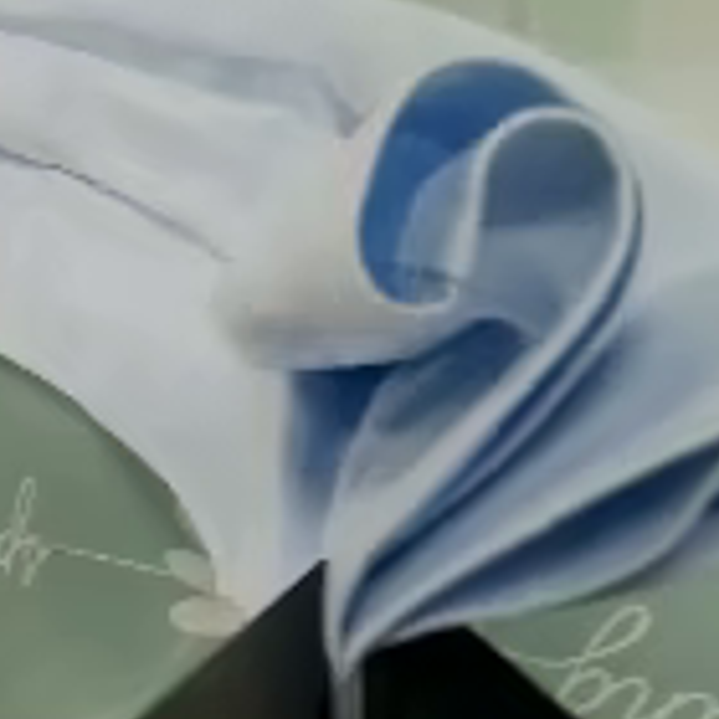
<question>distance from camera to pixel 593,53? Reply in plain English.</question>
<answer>About 32.3 cm.</answer>
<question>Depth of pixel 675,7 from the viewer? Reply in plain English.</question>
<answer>Its depth is about 30.9 cm.</answer>
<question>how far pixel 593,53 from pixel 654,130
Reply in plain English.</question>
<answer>About 3.2 cm, straight-line.</answer>
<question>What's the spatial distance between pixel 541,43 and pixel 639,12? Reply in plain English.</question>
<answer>2.8 cm</answer>
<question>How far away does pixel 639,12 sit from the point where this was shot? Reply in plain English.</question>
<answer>Close to 31.4 cm.</answer>
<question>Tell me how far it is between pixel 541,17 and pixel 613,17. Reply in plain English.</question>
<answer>I get 2.1 cm.</answer>
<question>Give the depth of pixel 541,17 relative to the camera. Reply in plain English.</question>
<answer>Roughly 32.9 cm from the viewpoint.</answer>
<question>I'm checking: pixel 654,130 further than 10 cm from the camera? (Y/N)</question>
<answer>Y</answer>
